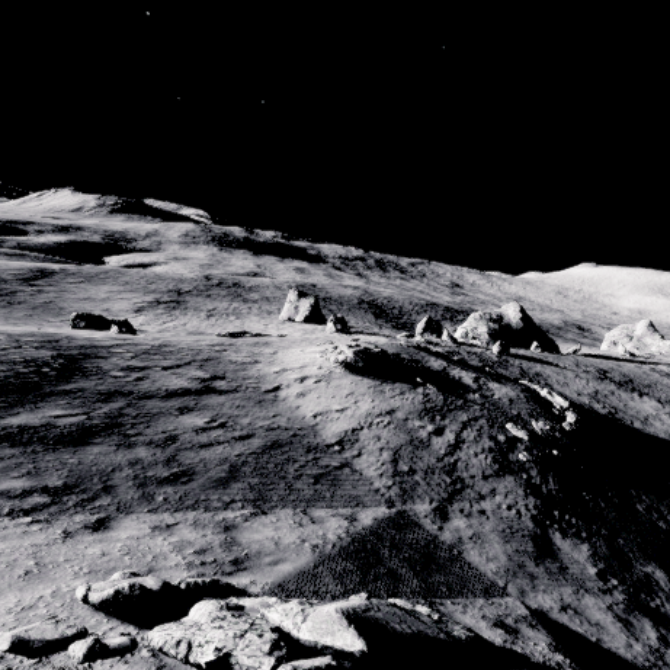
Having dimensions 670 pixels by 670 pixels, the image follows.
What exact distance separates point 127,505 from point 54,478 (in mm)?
1593

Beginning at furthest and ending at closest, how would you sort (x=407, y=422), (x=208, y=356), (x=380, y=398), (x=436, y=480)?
1. (x=208, y=356)
2. (x=380, y=398)
3. (x=407, y=422)
4. (x=436, y=480)

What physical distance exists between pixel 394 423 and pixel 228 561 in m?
11.6

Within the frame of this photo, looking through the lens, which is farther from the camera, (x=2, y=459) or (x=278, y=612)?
(x=2, y=459)

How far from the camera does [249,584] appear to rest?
674cm

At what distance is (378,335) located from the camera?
175 feet

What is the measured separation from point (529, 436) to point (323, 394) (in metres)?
8.74

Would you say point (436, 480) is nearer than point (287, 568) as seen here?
No

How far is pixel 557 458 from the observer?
1909 cm

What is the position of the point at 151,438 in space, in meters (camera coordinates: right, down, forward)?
(-4.81, 2.68, 12.94)

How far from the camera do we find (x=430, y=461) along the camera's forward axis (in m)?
16.2

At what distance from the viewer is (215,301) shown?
74.2 meters

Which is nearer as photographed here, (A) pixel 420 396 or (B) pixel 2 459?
(B) pixel 2 459

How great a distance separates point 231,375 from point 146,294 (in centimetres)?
5574

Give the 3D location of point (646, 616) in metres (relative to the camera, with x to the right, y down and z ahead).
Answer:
(6.74, 6.05, 10.22)

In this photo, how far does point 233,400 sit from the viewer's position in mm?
17655

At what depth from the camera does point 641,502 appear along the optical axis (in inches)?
688

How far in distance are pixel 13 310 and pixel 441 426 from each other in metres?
50.3

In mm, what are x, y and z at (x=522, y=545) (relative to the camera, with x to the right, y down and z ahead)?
(4903, 5425, 12315)

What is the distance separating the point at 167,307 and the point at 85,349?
4634 centimetres

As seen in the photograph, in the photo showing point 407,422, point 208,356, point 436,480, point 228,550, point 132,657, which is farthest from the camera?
point 208,356

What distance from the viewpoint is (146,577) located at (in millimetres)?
5997

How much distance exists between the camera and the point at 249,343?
29.9 m
